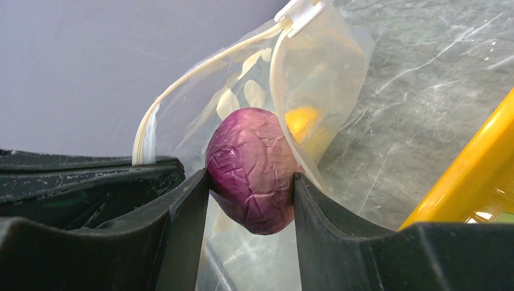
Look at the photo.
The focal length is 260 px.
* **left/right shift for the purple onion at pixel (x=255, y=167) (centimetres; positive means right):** +0.3
